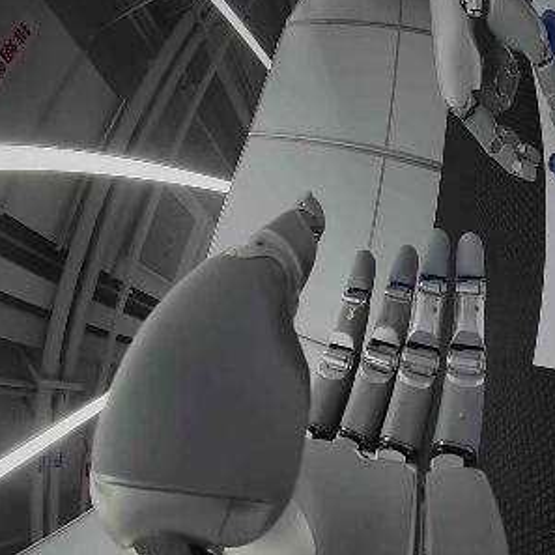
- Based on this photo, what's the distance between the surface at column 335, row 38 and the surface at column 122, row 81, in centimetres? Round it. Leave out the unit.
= 201
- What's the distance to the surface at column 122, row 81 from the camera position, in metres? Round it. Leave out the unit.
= 1.96
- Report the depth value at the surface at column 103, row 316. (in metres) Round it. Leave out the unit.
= 2.15
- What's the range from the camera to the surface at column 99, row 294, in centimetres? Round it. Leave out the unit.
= 209
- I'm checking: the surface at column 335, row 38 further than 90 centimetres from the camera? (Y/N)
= Y
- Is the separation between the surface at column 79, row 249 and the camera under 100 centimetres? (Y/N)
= N
